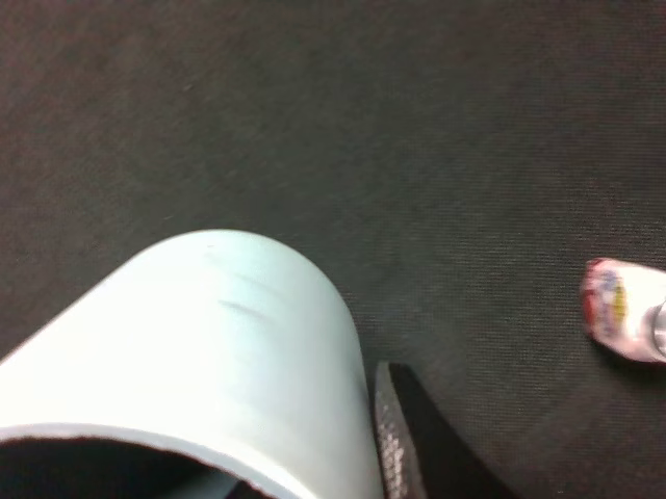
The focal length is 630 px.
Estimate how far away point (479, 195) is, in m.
0.32
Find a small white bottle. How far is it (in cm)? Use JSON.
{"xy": [624, 313], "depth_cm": 28.0}
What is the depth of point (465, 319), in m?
0.33
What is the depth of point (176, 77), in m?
0.32
